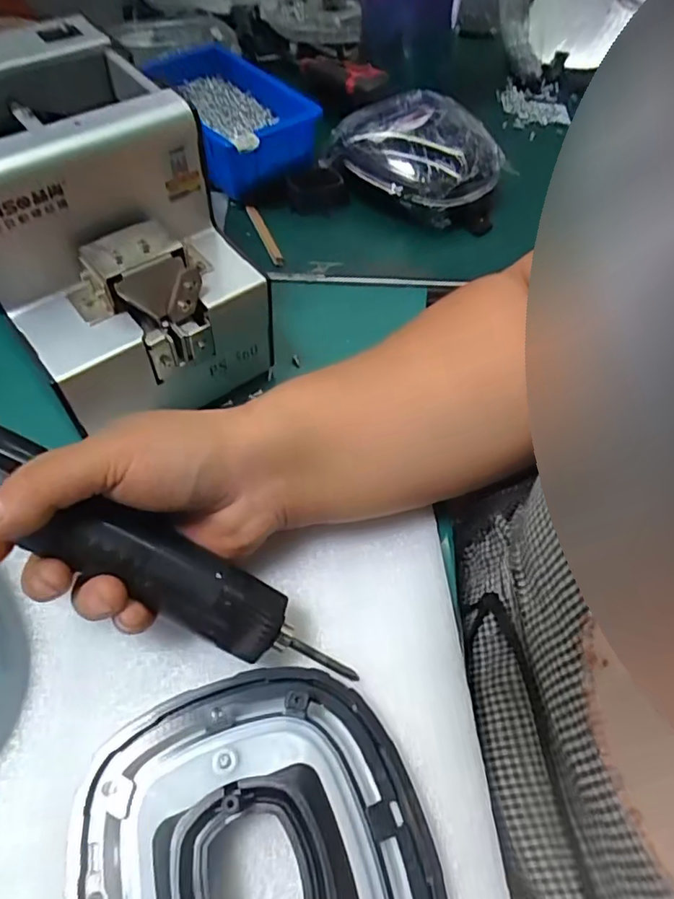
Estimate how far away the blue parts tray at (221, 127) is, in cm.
46.8
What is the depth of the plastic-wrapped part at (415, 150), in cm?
45.7
